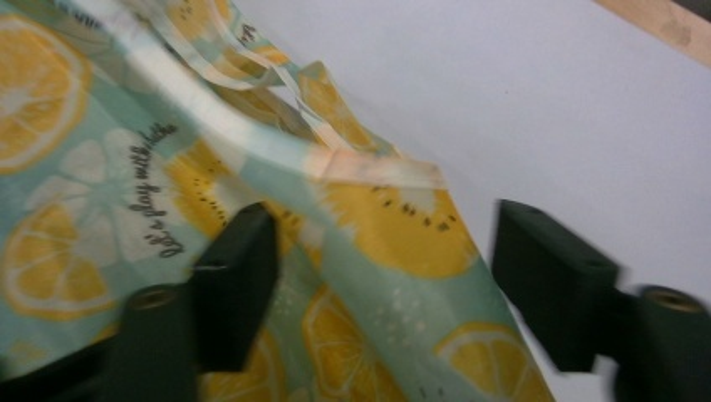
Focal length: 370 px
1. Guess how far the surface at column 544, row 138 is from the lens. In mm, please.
216 mm
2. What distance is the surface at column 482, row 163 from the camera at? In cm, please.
20.6 cm
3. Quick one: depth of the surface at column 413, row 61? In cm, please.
22.4 cm
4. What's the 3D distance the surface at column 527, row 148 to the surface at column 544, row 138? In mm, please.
14 mm
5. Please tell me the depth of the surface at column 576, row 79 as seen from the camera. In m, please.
0.233 m
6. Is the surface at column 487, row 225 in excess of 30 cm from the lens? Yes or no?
no
